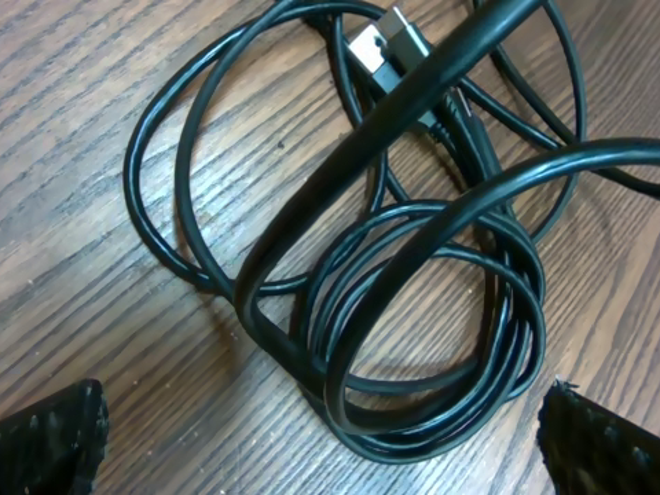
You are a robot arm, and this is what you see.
(1) Is the silver-tipped plug at 373,48 leftwards compared to the claw?
Solution: no
(2) on the wrist cam picture how far up or down is the silver-tipped plug at 373,48 from where the fingers aim
Solution: up by 6.6 centimetres
(3) how far away is the silver-tipped plug at 373,48 from the camera in this shot
Solution: ~15.8 centimetres
